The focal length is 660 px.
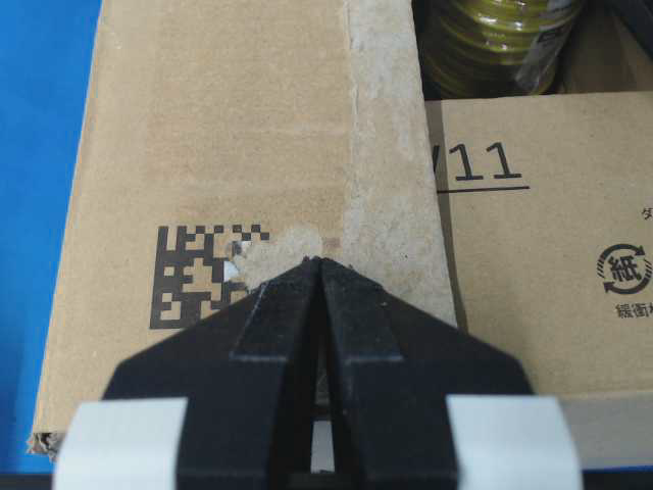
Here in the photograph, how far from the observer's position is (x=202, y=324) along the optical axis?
0.116m

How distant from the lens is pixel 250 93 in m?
0.195

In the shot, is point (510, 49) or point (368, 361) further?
point (510, 49)

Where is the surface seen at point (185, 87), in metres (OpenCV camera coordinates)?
(-0.040, -0.049, 0.195)

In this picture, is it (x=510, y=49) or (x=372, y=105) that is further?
(x=510, y=49)

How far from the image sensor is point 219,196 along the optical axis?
17.9 cm

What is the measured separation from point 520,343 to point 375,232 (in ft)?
0.151

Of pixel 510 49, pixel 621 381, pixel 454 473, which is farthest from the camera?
pixel 510 49

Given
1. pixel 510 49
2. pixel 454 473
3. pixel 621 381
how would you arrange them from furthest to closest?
pixel 510 49 > pixel 621 381 > pixel 454 473

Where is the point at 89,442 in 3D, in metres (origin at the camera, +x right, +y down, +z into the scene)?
(-0.028, 0.022, 0.079)

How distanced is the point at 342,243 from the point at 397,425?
0.308 feet

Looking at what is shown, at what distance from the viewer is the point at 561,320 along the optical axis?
16.7 cm

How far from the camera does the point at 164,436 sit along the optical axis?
79 mm

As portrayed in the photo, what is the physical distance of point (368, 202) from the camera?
17.9 centimetres

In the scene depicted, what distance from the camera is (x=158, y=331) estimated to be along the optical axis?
0.529 feet

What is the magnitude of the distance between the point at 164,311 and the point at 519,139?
0.110m

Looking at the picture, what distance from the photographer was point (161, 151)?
0.185m

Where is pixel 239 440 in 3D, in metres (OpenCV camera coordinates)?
(-0.010, 0.023, 0.081)

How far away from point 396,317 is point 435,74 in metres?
0.264

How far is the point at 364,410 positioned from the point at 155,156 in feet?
0.399

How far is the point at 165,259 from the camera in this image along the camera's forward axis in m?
0.170

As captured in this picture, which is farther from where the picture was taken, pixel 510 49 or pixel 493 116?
pixel 510 49

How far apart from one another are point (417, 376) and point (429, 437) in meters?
0.013
